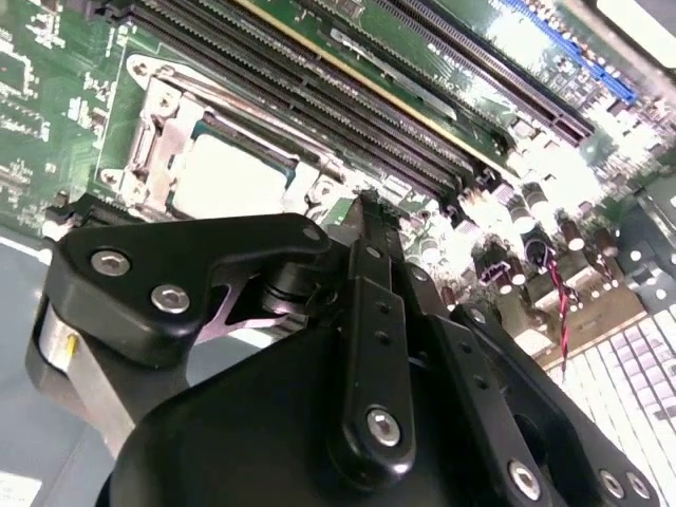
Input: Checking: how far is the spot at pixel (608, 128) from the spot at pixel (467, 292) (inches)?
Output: roughly 3.7 inches
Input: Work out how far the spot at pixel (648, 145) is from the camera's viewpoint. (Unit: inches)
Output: Maybe 6.1 inches.
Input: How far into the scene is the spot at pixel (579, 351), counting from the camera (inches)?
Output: The camera is 7.2 inches from the spot at pixel (579, 351).
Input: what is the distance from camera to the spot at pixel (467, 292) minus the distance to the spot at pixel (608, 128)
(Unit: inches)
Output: The gap is 2.3 inches.
